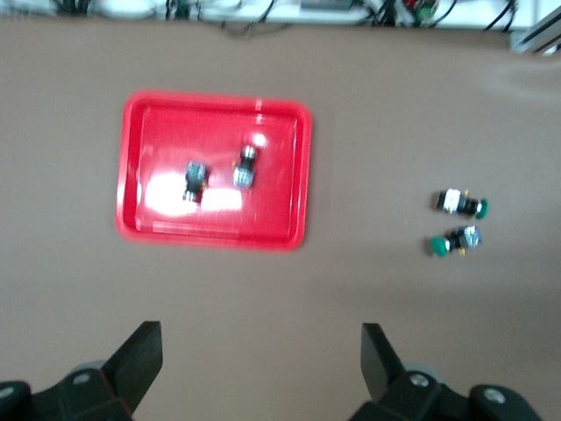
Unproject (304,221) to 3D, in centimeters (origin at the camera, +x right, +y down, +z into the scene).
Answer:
(3.8, 1.3, 60.2)

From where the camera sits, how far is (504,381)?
2.066ft

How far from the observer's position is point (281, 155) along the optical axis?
0.627m

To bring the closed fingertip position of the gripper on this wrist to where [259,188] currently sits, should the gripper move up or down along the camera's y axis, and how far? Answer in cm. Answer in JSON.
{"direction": "up", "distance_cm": 11.0}

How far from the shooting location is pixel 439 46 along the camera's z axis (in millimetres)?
633

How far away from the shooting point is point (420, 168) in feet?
2.069

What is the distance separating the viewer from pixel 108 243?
2.048ft

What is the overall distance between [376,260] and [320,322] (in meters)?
0.154

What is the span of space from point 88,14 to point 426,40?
0.632 m

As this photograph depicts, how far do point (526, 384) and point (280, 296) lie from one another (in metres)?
0.488

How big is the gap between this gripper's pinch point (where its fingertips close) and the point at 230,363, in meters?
0.516

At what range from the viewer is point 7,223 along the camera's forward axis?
24.50 inches

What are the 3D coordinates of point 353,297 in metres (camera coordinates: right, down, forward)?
(0.130, 0.154, 0.628)

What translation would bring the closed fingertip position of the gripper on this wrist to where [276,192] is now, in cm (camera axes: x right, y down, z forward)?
(-0.2, -10.2, 46.2)

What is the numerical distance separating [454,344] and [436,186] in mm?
297

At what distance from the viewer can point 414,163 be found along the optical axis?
63.1cm

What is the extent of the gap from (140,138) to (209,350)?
411 mm

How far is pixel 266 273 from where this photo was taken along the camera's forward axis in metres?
0.627

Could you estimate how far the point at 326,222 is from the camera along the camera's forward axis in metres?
0.629

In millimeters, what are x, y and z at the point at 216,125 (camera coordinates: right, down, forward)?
(-122, -163, 626)

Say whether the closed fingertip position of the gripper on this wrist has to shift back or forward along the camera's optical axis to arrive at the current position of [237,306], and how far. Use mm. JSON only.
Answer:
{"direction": "forward", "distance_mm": 462}

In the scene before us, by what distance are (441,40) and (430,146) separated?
20.1cm
